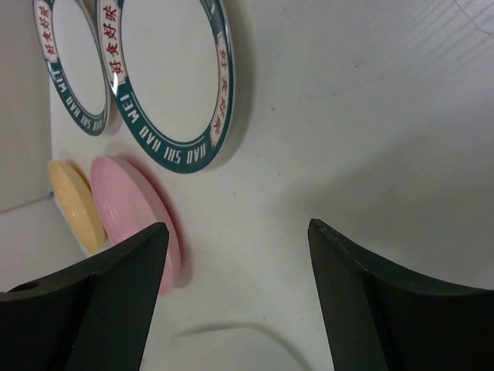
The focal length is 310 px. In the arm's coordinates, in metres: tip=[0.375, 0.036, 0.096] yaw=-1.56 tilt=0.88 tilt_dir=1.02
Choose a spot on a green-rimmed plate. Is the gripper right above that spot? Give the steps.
Green-rimmed plate: at (175, 106)
Going straight down, the gripper lands at: (316, 184)
Error right in the picture ≈ -0.138 m
Error up in the picture ≈ 0.032 m
Picture right, in the arm's axes = (cos(yaw), sin(yaw)) = (cos(-1.56), sin(-1.56)) = (0.011, -1.000)
Picture up, in the arm's axes = (-sin(yaw), cos(yaw)) = (1.000, 0.011)
Move = error right * picture right + error up * picture up = -0.138 * (0.011, -1.000) + 0.032 * (1.000, 0.011) = (0.030, 0.138) m
New position = tip + move = (0.375, 0.036) + (0.030, 0.138) = (0.405, 0.174) m
Length of the move = sqrt(0.030^2 + 0.138^2) = 0.141 m
Lined up (within 0.02 m)? 0.141 >= 0.02, so no
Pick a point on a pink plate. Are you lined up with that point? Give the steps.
Pink plate: at (129, 205)
Going straight down, the gripper lands at: (316, 184)
Error right in the picture ≈ -0.285 m
Error up in the picture ≈ -0.120 m
Picture right, in the arm's axes = (cos(yaw), sin(yaw)) = (cos(-1.56), sin(-1.56)) = (0.011, -1.000)
Picture up, in the arm's axes = (-sin(yaw), cos(yaw)) = (1.000, 0.011)
Move = error right * picture right + error up * picture up = -0.285 * (0.011, -1.000) + (-0.120) * (1.000, 0.011) = (-0.123, 0.284) m
New position = tip + move = (0.375, 0.036) + (-0.123, 0.284) = (0.252, 0.320) m
Length of the move = sqrt((-0.123)^2 + 0.284^2) = 0.309 m
Lined up (within 0.02 m)? 0.309 >= 0.02, so no
